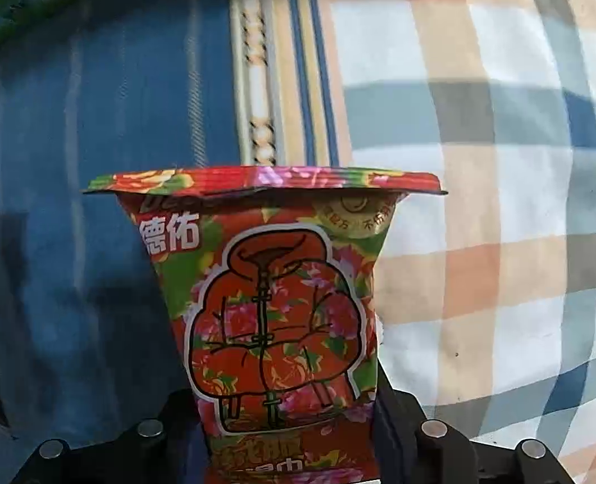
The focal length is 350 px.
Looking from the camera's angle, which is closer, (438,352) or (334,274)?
(334,274)

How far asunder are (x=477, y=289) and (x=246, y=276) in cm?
11.1

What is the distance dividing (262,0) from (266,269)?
0.130m

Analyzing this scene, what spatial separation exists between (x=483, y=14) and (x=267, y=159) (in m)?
0.136

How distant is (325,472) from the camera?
90 millimetres

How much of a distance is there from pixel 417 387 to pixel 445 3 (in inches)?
7.33

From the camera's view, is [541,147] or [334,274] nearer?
[334,274]

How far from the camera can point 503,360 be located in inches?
5.60

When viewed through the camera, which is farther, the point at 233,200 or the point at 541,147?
the point at 541,147

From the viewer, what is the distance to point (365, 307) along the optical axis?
0.283 feet

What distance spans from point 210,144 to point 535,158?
0.151m

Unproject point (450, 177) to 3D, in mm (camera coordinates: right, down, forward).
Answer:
(66, -29, 139)

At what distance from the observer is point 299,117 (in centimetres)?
14.0

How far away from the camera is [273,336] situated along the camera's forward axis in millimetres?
84

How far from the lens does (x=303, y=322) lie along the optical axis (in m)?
0.085

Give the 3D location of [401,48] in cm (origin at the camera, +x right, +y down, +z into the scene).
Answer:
(4.6, -8.8, 13.4)

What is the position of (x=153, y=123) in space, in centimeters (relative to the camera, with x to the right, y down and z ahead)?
(-6.4, -5.4, 14.0)

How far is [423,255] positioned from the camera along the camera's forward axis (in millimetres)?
141

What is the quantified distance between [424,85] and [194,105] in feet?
0.331

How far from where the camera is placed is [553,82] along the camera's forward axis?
5.21 inches

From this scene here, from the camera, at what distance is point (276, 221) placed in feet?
0.265
